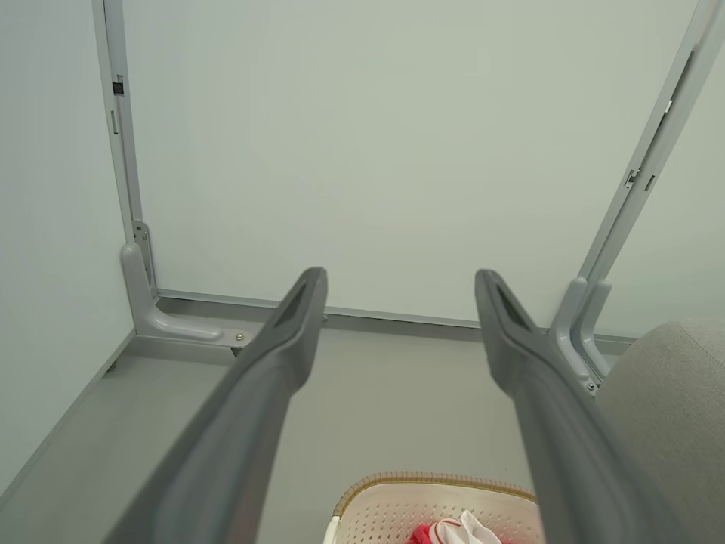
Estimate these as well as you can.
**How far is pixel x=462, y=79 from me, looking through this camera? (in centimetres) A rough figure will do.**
62

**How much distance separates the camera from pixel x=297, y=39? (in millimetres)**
588

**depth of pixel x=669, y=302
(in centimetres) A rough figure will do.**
86

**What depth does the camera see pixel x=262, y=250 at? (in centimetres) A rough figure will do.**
78

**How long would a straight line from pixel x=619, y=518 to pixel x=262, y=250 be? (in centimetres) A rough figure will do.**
78

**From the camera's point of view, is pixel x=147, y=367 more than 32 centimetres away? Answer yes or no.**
Yes

